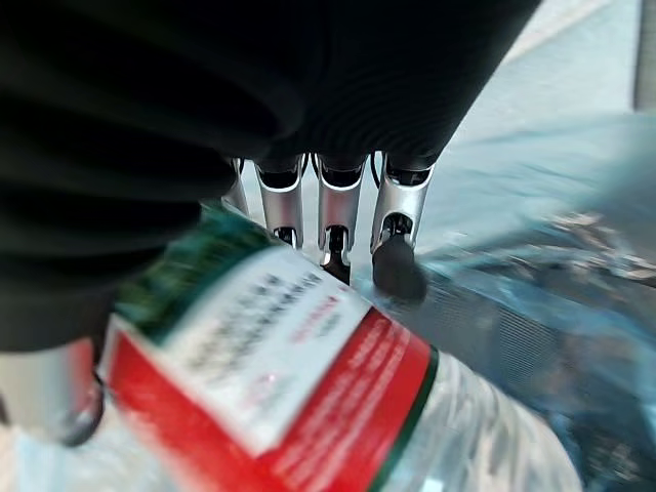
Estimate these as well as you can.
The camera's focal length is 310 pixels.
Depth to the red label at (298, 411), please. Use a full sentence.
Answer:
The depth of the red label at (298, 411) is 68mm.
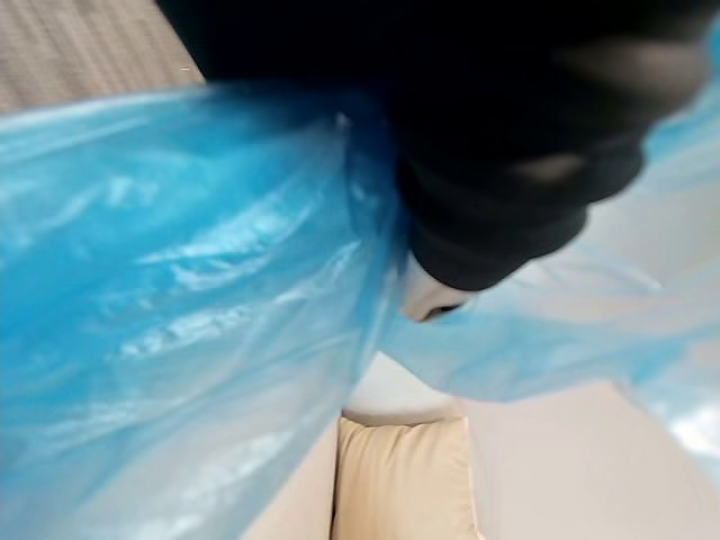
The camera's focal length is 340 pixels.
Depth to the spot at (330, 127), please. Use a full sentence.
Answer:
The depth of the spot at (330, 127) is 98mm.
